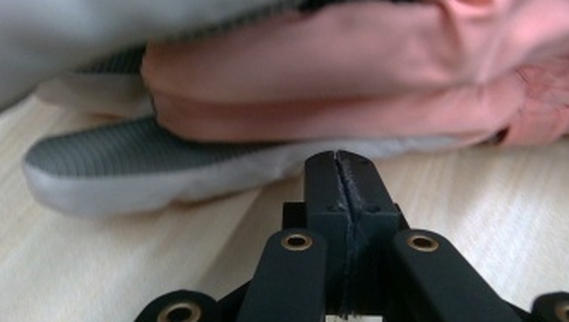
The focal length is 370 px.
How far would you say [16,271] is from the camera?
11.4 centimetres

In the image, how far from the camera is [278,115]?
0.342ft

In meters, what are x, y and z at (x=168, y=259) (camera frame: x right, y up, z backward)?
(-0.036, -0.031, -0.117)

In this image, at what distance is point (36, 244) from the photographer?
0.386 feet

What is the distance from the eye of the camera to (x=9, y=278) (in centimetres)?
11.4

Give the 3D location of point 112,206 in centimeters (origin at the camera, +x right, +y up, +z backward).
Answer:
(-4.6, -1.2, -10.2)

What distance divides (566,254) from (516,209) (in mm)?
21

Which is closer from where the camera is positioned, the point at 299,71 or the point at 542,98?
the point at 299,71

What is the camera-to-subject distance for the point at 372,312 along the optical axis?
0.257ft

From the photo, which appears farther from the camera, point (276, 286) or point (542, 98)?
point (542, 98)

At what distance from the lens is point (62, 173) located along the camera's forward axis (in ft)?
0.306

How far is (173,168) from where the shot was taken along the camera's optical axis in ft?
0.340

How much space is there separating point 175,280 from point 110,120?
2.41 inches

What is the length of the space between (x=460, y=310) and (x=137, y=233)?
3.88 inches

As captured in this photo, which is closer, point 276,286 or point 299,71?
point 276,286

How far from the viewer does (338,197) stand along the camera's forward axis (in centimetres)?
8.1

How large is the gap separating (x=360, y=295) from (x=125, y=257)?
7.6 cm

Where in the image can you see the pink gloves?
[419,64]
